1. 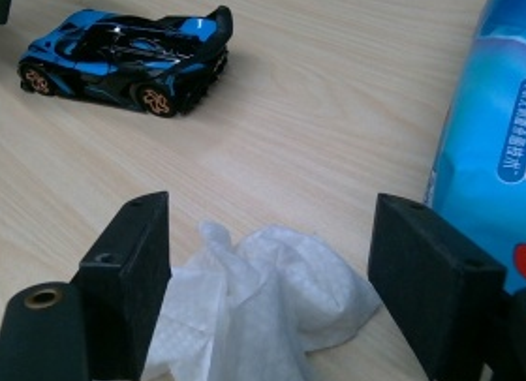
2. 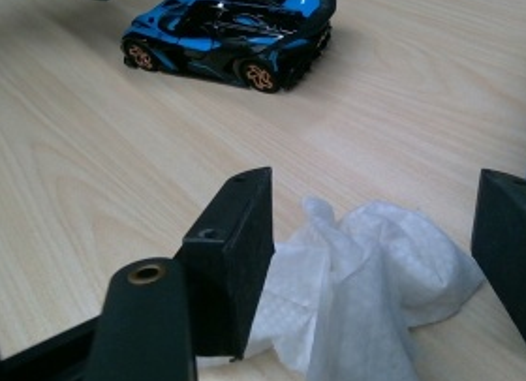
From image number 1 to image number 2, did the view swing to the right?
no
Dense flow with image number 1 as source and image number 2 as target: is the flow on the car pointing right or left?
right
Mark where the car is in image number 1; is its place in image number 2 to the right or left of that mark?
right
